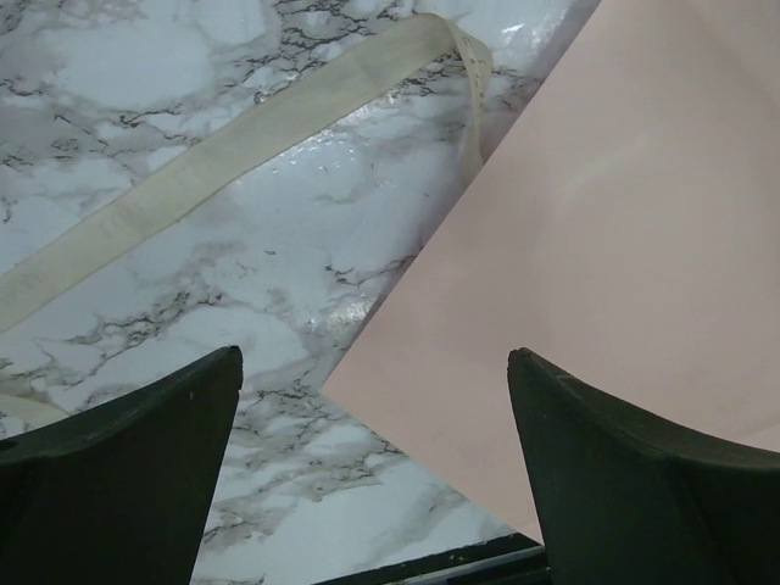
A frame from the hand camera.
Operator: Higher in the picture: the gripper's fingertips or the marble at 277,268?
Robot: the marble at 277,268
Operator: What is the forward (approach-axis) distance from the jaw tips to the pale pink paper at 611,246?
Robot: ~10.7 centimetres
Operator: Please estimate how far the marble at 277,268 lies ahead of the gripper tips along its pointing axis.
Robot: ~10.2 centimetres
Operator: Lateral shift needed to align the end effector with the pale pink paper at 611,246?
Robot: 12.6 centimetres to the right
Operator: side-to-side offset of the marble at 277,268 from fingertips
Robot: 5.8 centimetres to the left
